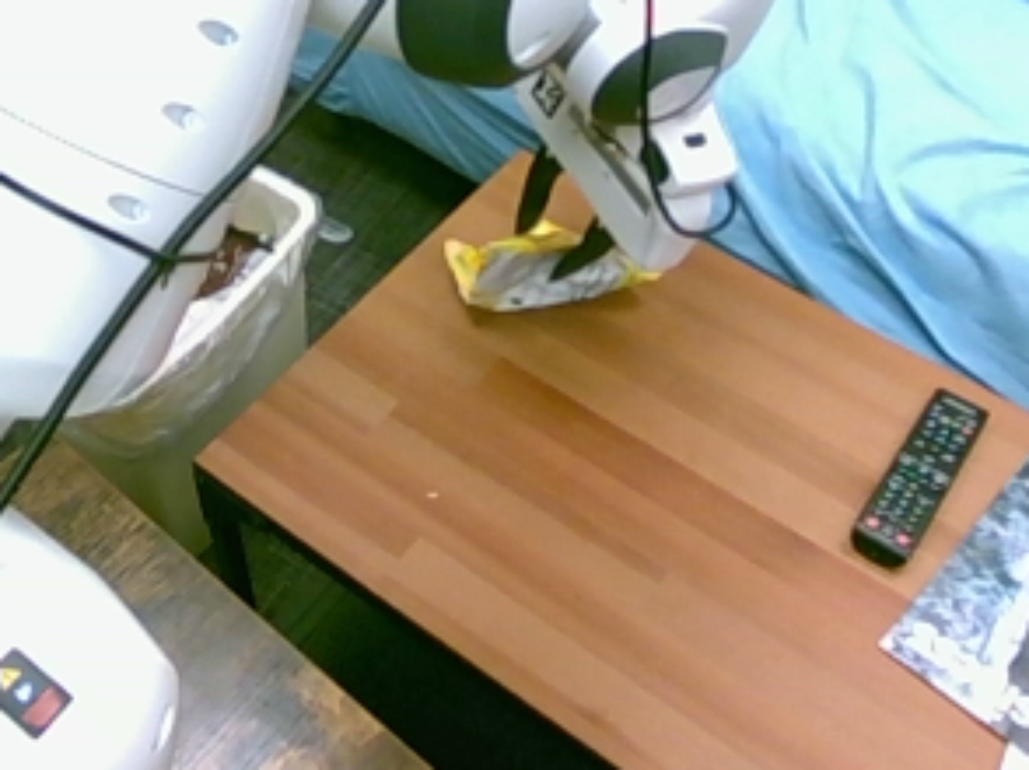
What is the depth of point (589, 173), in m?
1.056
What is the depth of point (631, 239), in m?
1.029
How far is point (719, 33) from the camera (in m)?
0.892
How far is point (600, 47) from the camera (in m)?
0.862
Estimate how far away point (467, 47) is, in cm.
48.8
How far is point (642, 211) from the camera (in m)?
1.015
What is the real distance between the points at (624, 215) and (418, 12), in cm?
57.0
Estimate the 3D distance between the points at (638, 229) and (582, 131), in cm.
9.1
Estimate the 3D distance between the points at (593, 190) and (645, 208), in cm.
5.5
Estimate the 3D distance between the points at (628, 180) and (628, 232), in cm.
4.0
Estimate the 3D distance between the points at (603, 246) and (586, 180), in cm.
5.4
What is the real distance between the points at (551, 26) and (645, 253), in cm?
54.6
